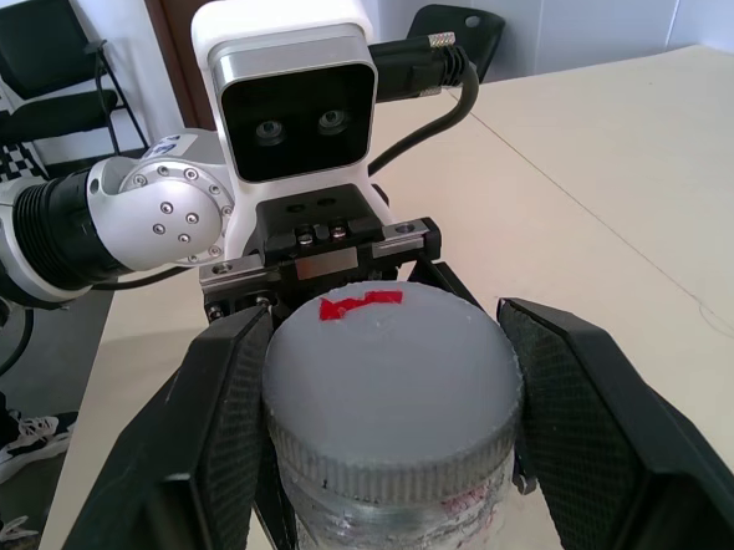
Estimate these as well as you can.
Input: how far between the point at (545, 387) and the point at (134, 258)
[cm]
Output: They're about 19.6 cm apart.
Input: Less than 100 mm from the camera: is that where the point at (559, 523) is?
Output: Yes.
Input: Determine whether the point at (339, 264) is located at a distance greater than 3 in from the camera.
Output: Yes.
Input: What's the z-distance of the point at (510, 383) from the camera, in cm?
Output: I'd estimate 8.5 cm.
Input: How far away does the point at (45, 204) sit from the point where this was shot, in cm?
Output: The depth is 21.1 cm.
